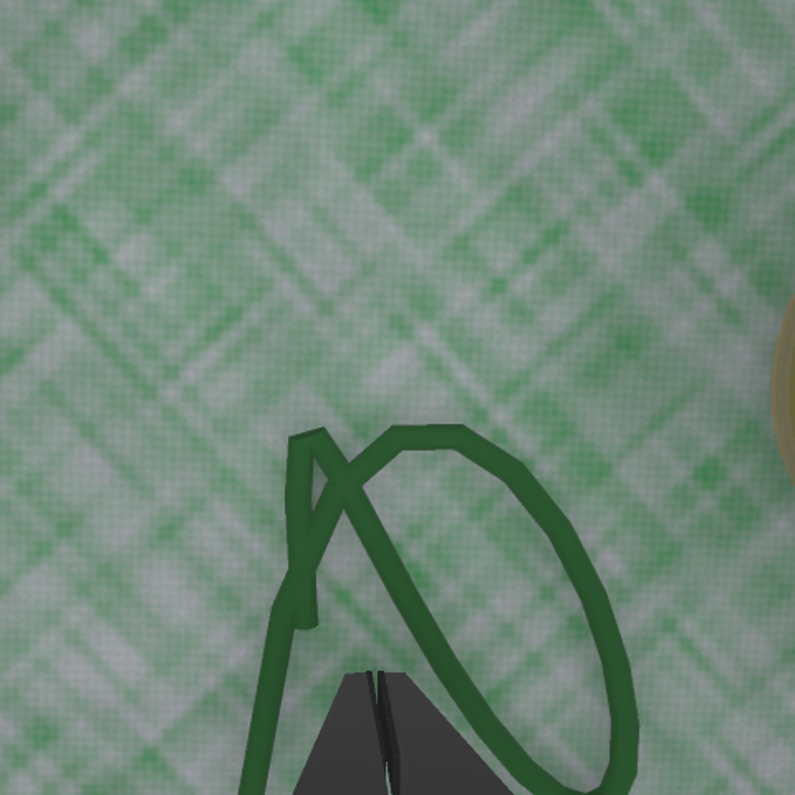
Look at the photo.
Using the gripper's own axes, the move from the fingertips to the spot at (764, 497) is 2.8 in right, 1.3 in up and 0.2 in forward.
The left/right gap between the gripper fingers and the spot at (295, 196) measures 0.6 in left.
The spot at (666, 438) lies roughly 2.7 in from the fingertips.
In the tool frame, the spot at (295, 196)'s up/down displacement from the approach line is 3.4 in up.
